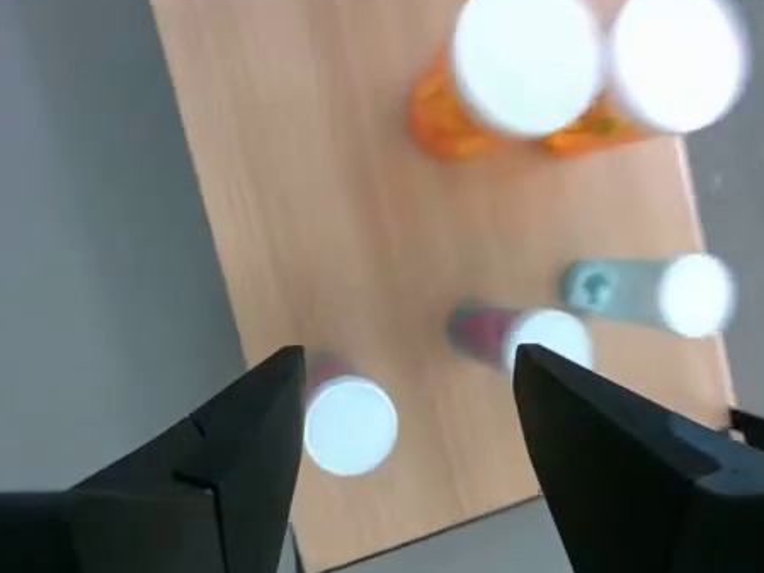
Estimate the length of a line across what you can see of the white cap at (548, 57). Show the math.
Actual size ≈ 4.3 cm
Edges: (451, 57), (601, 57)
Size in pixels = 601 - 451 = 150 px
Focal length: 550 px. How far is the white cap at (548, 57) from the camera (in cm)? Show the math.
Depth = focal length * actual size / size in pixels = 550 * 4.3 / 150 = 15.8 cm
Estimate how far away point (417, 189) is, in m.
0.214
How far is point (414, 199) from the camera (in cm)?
21.4
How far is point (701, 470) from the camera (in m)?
0.061
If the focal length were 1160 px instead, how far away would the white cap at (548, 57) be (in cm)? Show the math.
Depth = focal length * actual size / size in pixels = 1160 * 4.3 / 150 = 33.3 cm
